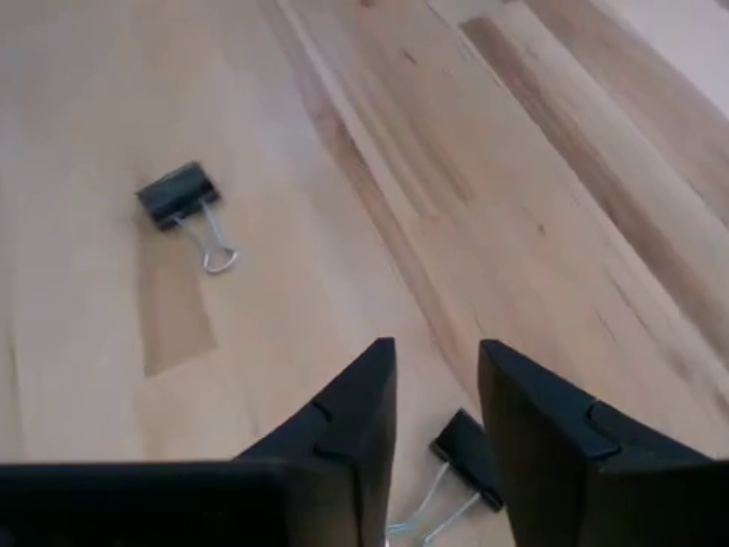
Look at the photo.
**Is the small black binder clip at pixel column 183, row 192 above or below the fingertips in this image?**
In the image, the small black binder clip at pixel column 183, row 192 is above the fingertips.

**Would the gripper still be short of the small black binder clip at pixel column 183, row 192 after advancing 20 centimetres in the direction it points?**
no

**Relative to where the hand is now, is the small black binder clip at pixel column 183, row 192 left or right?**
The small black binder clip at pixel column 183, row 192? left.

